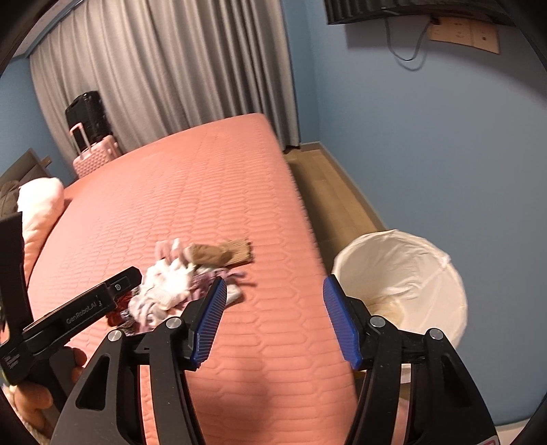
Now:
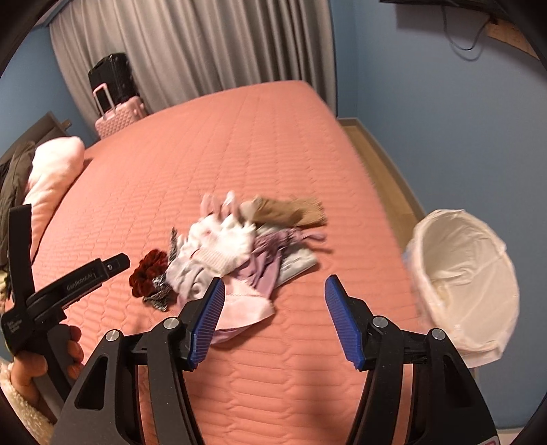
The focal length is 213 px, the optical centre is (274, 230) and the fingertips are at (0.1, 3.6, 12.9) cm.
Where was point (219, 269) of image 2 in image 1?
[165, 303]
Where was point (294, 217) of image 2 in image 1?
[224, 258]
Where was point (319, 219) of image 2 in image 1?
[246, 258]
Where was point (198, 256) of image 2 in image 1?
[150, 293]
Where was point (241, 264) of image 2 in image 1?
[184, 299]
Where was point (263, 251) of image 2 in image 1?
[197, 288]
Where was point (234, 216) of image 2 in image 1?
[179, 259]
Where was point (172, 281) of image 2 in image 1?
[133, 313]
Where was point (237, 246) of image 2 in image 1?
[181, 285]
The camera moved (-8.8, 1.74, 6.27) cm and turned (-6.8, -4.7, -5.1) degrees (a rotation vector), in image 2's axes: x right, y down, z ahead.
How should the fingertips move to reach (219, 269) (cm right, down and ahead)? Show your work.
Same point in image 1: (165, 303)
Lens distortion: too large to triangulate
Depth by eye ≈ 25.3 cm
Right of the camera ≈ -6.7 cm
Down from the camera ≈ 4.8 cm
From the fingertips = (right, down, depth) - fingertips = (-6.7, 4.8, 25.3) - (0.1, 3.6, 12.9) = (-6.8, 1.2, 12.4) cm
Is that point where the fingertips would close? no
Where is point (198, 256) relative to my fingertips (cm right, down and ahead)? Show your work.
Same point in image 1: (150, 293)
Lens distortion: too large to triangulate
Depth by eye ≈ 25.4 cm
Right of the camera ≈ -9.5 cm
Down from the camera ≈ 3.3 cm
From the fingertips = (right, down, depth) - fingertips = (-9.5, 3.3, 25.4) - (0.1, 3.6, 12.9) = (-9.6, -0.3, 12.5) cm
Is that point where the fingertips would close? no
